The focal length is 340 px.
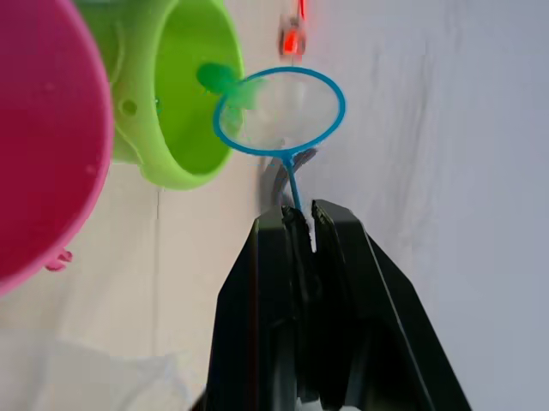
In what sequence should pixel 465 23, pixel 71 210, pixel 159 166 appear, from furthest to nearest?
pixel 465 23 → pixel 159 166 → pixel 71 210

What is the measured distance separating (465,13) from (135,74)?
63.6cm

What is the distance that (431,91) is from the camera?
582 mm

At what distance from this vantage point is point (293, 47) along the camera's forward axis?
54.7 cm

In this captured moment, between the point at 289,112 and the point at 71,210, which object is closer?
the point at 71,210

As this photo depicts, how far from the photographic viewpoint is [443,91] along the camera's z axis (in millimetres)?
576

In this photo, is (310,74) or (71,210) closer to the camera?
(71,210)

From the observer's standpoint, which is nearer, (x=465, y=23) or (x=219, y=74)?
(x=219, y=74)

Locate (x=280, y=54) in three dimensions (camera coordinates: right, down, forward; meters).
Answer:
(0.008, -0.238, 0.537)

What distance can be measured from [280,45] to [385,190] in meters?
0.311

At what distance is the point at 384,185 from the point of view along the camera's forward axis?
0.616 metres

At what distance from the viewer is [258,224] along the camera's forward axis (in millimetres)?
76

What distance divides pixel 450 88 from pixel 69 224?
0.628 m

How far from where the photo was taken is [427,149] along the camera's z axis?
1.971ft

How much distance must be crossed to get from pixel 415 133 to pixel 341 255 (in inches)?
23.72

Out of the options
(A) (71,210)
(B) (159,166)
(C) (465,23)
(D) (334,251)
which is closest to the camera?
(D) (334,251)

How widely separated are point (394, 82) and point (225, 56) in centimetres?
48.0

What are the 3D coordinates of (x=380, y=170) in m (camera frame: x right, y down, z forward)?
(0.193, -0.058, 0.615)

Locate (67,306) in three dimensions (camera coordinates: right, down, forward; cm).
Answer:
(-13.5, 6.8, 21.5)

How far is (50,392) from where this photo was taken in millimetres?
208

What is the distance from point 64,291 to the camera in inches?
8.35

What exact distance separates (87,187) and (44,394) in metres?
0.171

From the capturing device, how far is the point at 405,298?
0.061m
